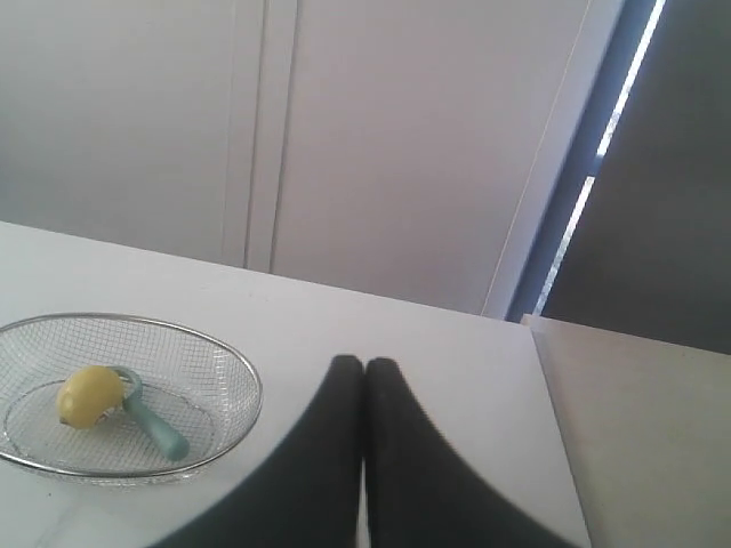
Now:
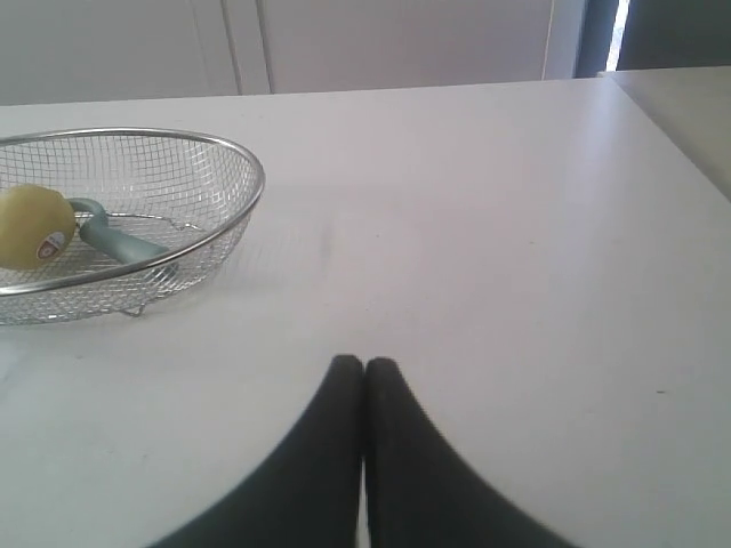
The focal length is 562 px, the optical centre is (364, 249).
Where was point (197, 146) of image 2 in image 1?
[219, 351]
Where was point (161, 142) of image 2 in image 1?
[195, 340]
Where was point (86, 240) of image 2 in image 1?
[127, 410]
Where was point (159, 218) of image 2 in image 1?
[178, 397]
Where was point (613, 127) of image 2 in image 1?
[517, 380]
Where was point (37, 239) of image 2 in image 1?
[98, 412]
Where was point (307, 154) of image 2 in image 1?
[294, 351]
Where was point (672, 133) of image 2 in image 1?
[557, 394]
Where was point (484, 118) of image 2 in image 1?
[430, 345]
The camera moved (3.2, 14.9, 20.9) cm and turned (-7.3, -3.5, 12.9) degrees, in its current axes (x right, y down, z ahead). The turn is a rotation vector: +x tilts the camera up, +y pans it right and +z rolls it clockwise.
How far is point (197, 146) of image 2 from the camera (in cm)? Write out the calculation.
In image 1: (219, 351)
Lens distortion: small
Corrected for the turn = (219, 351) rotated by (7.3, 3.5, -12.9) degrees = (275, 303)
Shift in y = 303 - 146 = 157 px
Pixels from centre = 303 - 249 = 54 px
Depth = (focal length · move down - pixels from centre · move ahead) / shift = (562 · 14.9 - 54 · 20.9) / 157 = (8373.8 - 1128.6) / 157 = 7245.2 / 157 = 46.1 cm
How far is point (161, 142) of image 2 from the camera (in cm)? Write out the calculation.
In image 1: (195, 340)
Lens distortion: small
Corrected for the turn = (195, 340) rotated by (7.3, 3.5, -12.9) degrees = (250, 298)
Shift in y = 298 - 142 = 156 px
Pixels from centre = 298 - 249 = 49 px
Depth = (focal length · move down - pixels from centre · move ahead) / shift = (562 · 14.9 - 49 · 20.9) / 156 = (8373.8 - 1024.1) / 156 = 7349.7 / 156 = 47.1 cm
